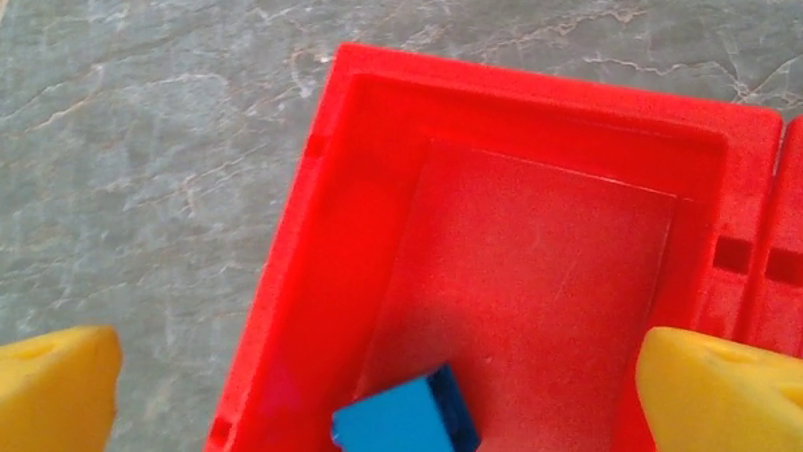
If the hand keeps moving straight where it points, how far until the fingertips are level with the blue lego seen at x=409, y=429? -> about 4.9 centimeters
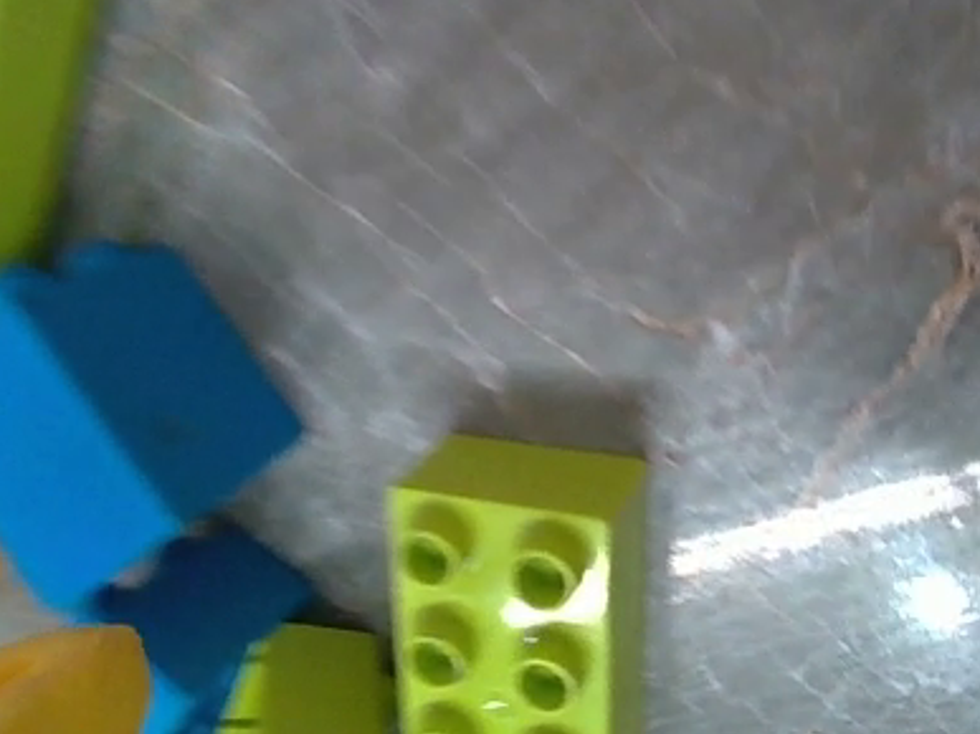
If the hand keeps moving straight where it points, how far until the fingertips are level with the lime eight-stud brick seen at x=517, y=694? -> about 2.9 centimeters
